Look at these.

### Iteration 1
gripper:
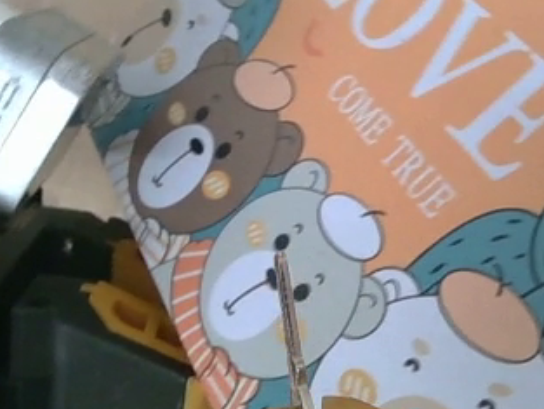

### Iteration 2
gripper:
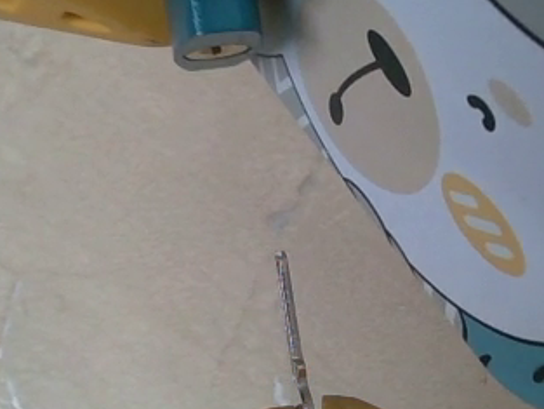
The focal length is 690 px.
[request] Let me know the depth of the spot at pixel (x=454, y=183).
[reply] The z-distance from the camera to the spot at pixel (x=454, y=183) is 7.0 cm.
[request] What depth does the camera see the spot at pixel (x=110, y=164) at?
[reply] Seen from the camera, the spot at pixel (x=110, y=164) lies at a depth of 20.0 cm.
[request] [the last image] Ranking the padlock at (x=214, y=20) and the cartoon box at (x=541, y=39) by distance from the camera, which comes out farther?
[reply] Between the padlock at (x=214, y=20) and the cartoon box at (x=541, y=39), the more distant from the lens is the padlock.
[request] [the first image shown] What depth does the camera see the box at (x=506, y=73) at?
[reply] The camera sees the box at (x=506, y=73) at a depth of 14.1 cm.
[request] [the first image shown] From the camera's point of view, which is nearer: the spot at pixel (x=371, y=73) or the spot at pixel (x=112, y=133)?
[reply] Looking at the spot at pixel (x=371, y=73) and the spot at pixel (x=112, y=133), what sits nearer the lens is the spot at pixel (x=371, y=73).
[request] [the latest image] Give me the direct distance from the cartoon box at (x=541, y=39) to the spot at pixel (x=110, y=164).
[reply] Straight-line distance, the cartoon box at (x=541, y=39) to the spot at pixel (x=110, y=164): 16.2 cm.
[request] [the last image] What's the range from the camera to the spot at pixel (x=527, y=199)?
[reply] The camera sees the spot at pixel (x=527, y=199) at a depth of 6.1 cm.
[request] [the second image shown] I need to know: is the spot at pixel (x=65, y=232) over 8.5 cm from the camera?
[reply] Yes
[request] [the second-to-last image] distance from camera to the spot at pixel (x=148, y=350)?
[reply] From where the picture was taken, the spot at pixel (x=148, y=350) is about 17.4 cm away.
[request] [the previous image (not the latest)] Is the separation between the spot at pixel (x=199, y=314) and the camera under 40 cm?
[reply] Yes
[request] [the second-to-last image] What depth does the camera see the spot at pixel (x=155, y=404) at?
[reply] The spot at pixel (x=155, y=404) appears at a camera distance of 17.5 cm.
